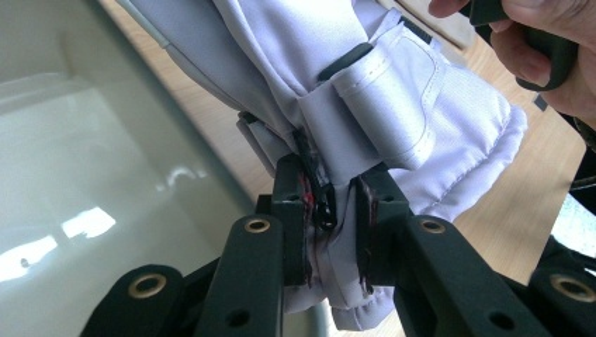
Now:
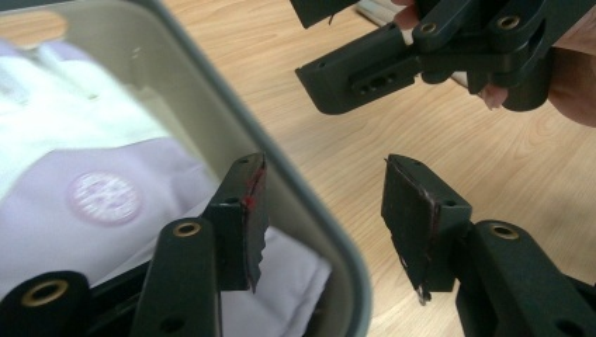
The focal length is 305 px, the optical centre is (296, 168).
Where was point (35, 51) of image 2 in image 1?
out of view
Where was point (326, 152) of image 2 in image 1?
hidden
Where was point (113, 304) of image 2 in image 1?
on the gripper
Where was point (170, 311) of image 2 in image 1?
on the gripper
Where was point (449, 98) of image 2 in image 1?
hidden
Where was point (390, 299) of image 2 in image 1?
hidden
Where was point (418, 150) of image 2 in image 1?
hidden
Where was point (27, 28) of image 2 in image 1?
out of view
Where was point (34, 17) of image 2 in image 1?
out of view
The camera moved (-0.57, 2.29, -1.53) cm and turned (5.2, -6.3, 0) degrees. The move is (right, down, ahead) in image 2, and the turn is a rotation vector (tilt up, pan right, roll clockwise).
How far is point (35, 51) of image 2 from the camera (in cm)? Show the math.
In image 1: out of view, so can't triangulate
Depth by eye ~ 17.5 cm
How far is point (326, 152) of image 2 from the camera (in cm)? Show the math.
In image 1: hidden, so can't triangulate
Depth by eye ~ 28.7 cm
